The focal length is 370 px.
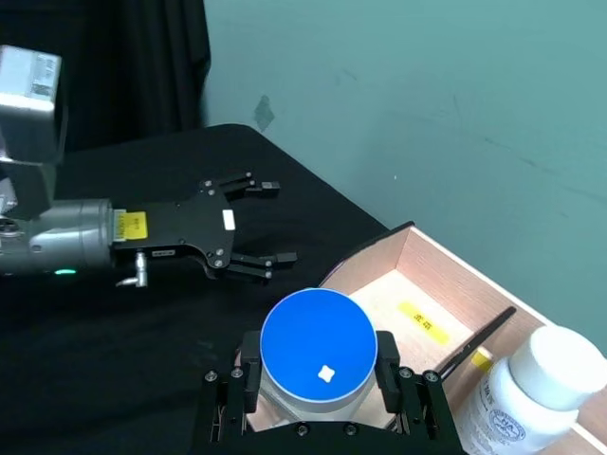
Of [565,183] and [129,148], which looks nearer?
[565,183]

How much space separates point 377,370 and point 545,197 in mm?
334

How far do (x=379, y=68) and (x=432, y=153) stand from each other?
0.13m

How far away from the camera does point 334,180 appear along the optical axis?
2.114 ft

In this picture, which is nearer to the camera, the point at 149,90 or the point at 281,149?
the point at 281,149

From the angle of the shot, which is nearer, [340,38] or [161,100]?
[340,38]

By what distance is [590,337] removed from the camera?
1.279ft

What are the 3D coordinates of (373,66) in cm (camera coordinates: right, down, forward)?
(9.6, -21.6, 49.8)

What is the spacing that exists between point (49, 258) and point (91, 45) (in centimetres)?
68.0

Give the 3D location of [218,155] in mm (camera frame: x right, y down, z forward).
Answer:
(-152, -133, 688)

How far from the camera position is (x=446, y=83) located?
1.396 ft

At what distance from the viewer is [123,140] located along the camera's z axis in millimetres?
920

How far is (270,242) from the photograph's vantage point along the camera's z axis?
0.52 m

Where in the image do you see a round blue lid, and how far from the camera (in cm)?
(318, 347), 14.6 cm

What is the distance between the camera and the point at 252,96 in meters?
0.76

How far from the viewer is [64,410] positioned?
318mm

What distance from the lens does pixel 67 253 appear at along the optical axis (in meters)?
0.27

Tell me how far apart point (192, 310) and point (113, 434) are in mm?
137
